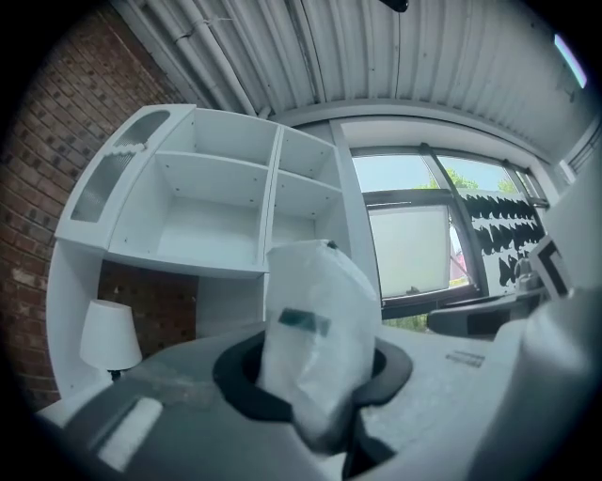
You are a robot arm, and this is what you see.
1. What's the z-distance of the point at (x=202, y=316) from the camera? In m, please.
0.771
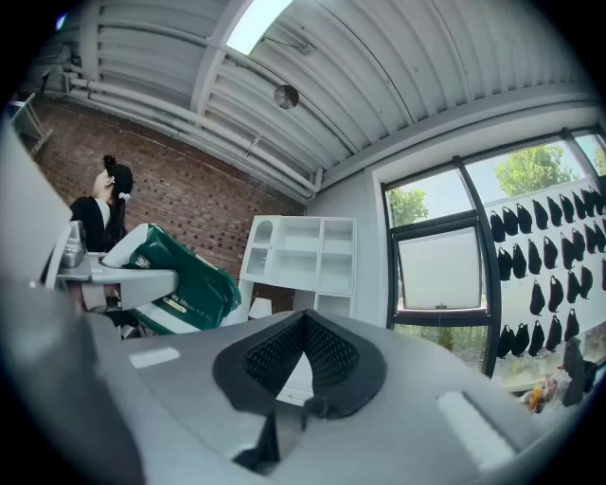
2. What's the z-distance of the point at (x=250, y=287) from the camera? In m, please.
1.372
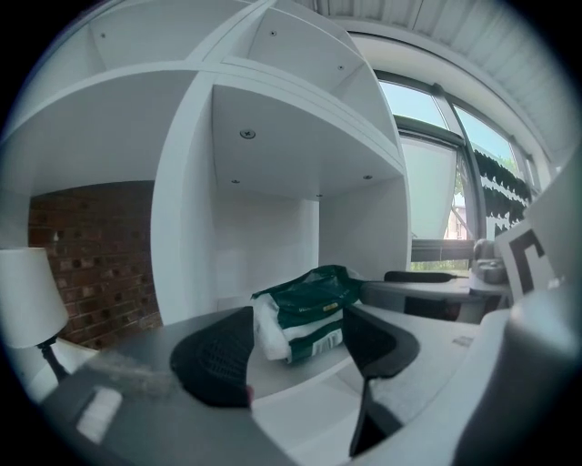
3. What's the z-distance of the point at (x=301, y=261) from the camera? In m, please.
0.352
